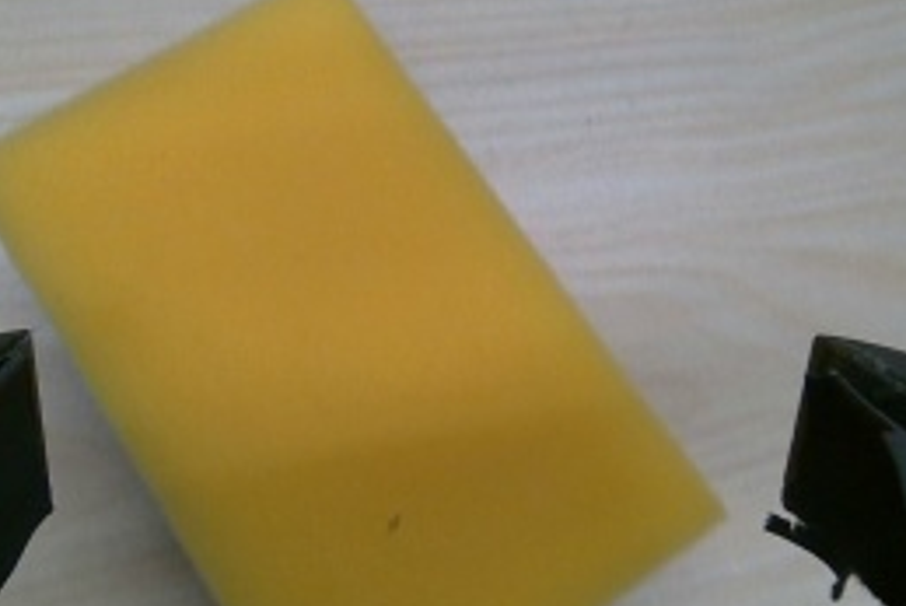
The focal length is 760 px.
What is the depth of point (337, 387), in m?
0.110
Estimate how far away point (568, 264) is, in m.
0.155
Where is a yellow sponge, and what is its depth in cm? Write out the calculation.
Pixel: (425, 485)
Endpoints: (153, 482), (513, 222)
Size in the image = √((513 − 153)² + (482 − 222)²) = 444 px
Physical size ≈ 6.6 cm
Distance from the camera = focal length × physical size / size in the image = 760 × 6.6 / 444 = 11.3 cm
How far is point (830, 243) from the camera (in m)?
0.160
